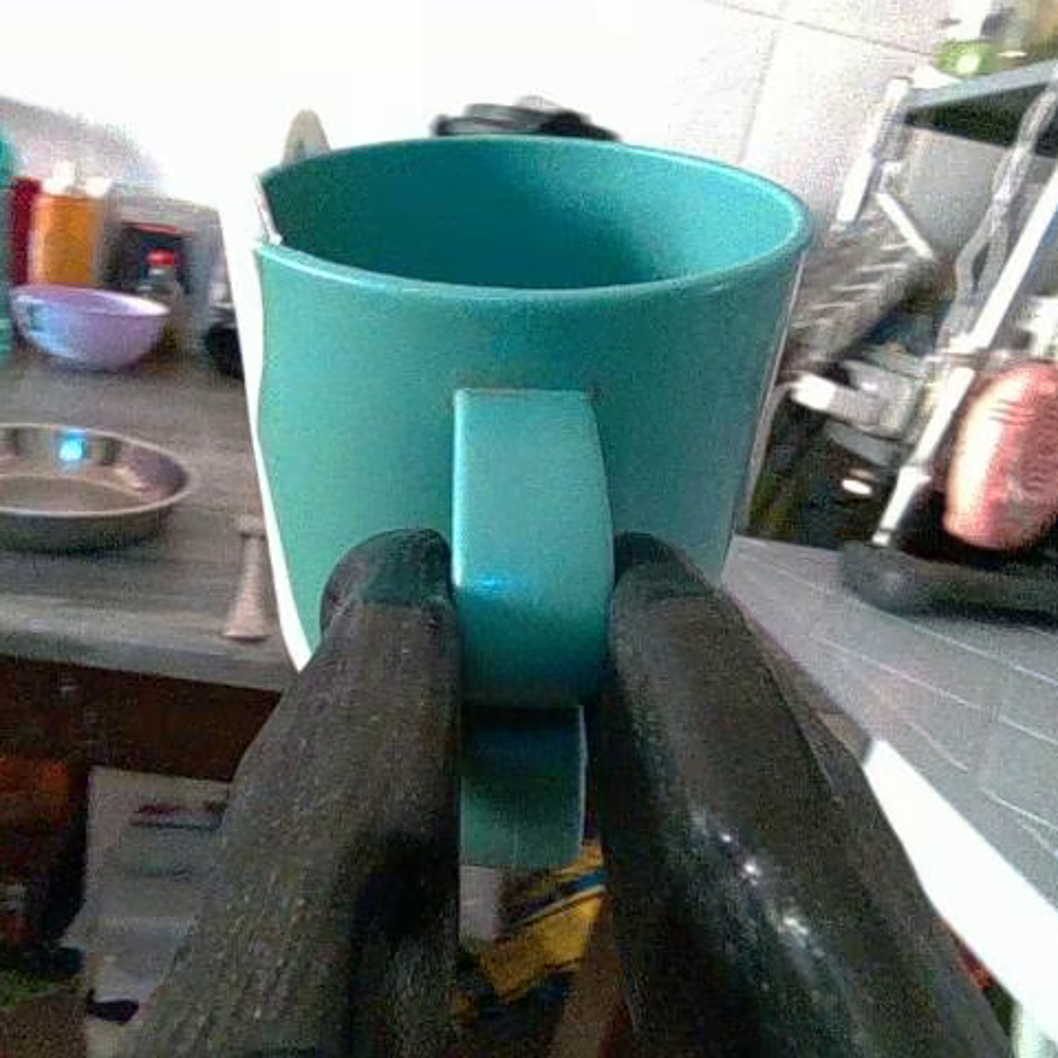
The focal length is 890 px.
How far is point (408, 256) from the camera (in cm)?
17.2
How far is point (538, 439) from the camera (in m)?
0.09
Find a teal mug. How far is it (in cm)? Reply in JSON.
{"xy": [525, 329], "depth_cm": 9.3}
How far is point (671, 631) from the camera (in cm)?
7.1
